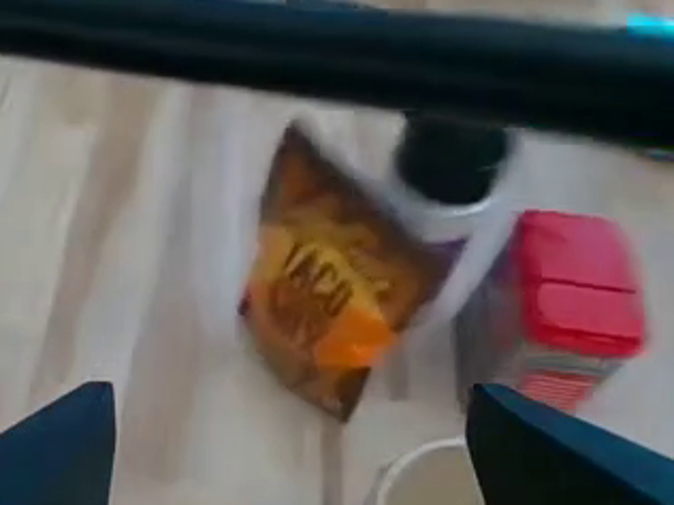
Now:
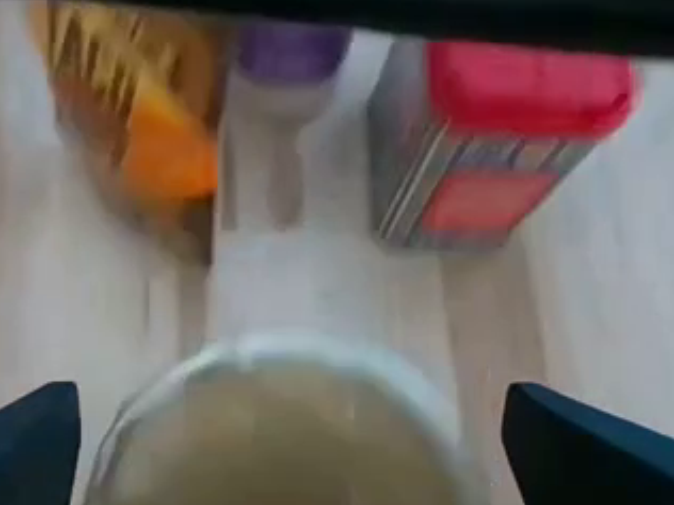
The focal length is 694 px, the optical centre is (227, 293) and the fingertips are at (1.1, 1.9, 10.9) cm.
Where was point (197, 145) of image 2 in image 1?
[379, 339]
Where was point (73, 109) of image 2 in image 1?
[284, 305]
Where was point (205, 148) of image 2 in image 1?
[384, 342]
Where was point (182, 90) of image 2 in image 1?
[385, 304]
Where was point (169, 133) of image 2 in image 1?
[363, 327]
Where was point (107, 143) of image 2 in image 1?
[308, 331]
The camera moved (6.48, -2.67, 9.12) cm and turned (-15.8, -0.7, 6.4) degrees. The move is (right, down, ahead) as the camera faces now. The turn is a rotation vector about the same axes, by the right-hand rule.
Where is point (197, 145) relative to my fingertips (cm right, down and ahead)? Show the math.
Match in image 1: (379, 339)
Lens distortion: small
Without the rotation = (379, 339) rotated by (15.8, 0.7, -6.4) degrees = (385, 127)
Parallax in x = 385 - 197 = 188 px
Pixels from centre = 385 - 227 = 158 px
Depth = (focal length * move right - pixels from centre * move ahead) / parallax = (694 * 6.48 - 158 * 9.12) / 188 = (4497.12 - 1440.96) / 188 = 3056.16 / 188 = 16.3 cm
Right of the camera = (x - centre x) * depth / focal length = (197 - 227) * 16.3 / 694 = -0.7 cm
Down from the camera = (y - centre y) * depth / focal length = (145 - 293) * 16.3 / 694 = -3.5 cm
From the fingertips = (right, down, depth) - fingertips = (-0.7, -3.5, 16.3) - (1.1, 1.9, 10.9) = (-1.8, -5.4, 5.4) cm
Would the fingertips close on that exact spot? no
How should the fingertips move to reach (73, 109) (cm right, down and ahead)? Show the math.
Match in image 1: (284, 305)
Lens distortion: small
Without the rotation = (284, 305) rotated by (15.8, 0.7, -6.4) degrees = (285, 103)
Parallax in x = 285 - 73 = 212 px
Pixels from centre = 285 - 227 = 58 px
Depth = (focal length * move right - pixels from centre * move ahead) / parallax = (694 * 6.48 - 58 * 9.12) / 212 = (4497.12 - 528.96) / 212 = 3968.16 / 212 = 18.7 cm
Right of the camera = (x - centre x) * depth / focal length = (73 - 227) * 18.7 / 694 = -4.1 cm
Down from the camera = (y - centre y) * depth / focal length = (109 - 293) * 18.7 / 694 = -5.0 cm
From the fingertips = (right, down, depth) - fingertips = (-4.1, -5.0, 18.7) - (1.1, 1.9, 10.9) = (-5.2, -6.9, 7.8) cm
Would the fingertips close on that exact spot? no
